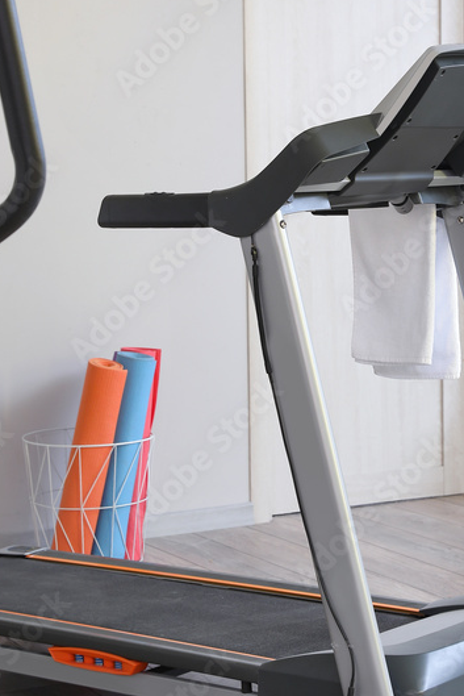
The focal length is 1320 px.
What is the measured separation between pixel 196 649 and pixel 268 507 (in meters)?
2.01

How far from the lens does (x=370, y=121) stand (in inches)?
86.8

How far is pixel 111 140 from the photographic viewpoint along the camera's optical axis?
13.7 ft

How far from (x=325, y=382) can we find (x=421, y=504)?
1.82 ft

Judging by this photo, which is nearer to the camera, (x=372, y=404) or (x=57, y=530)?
(x=57, y=530)

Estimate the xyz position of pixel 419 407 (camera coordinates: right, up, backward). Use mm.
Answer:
(678, -213, -4765)

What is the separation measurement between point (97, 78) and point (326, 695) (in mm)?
2412

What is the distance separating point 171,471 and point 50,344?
590 millimetres

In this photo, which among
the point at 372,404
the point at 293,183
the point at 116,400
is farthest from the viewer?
the point at 372,404

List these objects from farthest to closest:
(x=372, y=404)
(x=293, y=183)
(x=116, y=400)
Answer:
(x=372, y=404) → (x=116, y=400) → (x=293, y=183)

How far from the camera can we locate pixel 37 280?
162 inches

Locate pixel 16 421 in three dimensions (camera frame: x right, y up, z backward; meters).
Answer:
(-0.66, -0.23, -4.10)

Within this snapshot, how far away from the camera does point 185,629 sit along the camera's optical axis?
2.62m

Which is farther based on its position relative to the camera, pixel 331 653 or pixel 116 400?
pixel 116 400

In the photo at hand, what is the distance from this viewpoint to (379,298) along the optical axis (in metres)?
2.47

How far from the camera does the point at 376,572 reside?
3775 millimetres

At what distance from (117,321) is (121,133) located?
60 cm

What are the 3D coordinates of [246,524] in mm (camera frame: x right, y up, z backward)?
(49, -587, -4444)

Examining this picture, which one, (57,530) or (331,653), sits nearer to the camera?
(331,653)

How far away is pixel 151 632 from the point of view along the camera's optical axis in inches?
103

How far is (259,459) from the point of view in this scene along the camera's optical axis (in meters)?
4.45

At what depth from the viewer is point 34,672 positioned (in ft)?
8.95

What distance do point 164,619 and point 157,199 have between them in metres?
0.91
